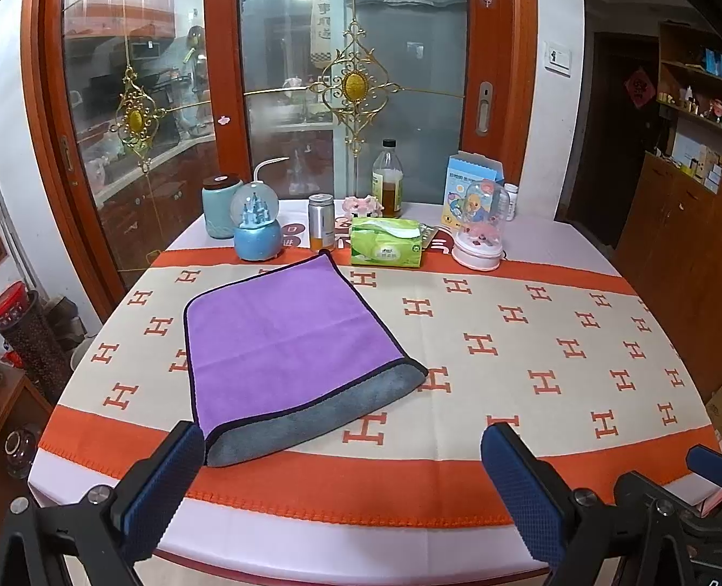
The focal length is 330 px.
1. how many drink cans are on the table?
just one
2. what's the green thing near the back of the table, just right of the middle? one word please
tissues
3. nearer the camera? the towel @ (x=288, y=342) or point (x=82, y=295)
Reply in plain English.
The towel @ (x=288, y=342) and point (x=82, y=295) differ in depth, and the closer of them is the towel @ (x=288, y=342).
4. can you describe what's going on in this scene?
a robot's gripper arms are reaching toward a table covered with a patterned cloth, where a purple and grey cloth is spread out with one edge turned up. a few things like a can, a bottle and some globe ornaments sit along the back of the table. behind it are glass sliding doors with gold decorations.
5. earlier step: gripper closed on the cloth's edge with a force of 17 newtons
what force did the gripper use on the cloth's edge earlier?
17 newtons
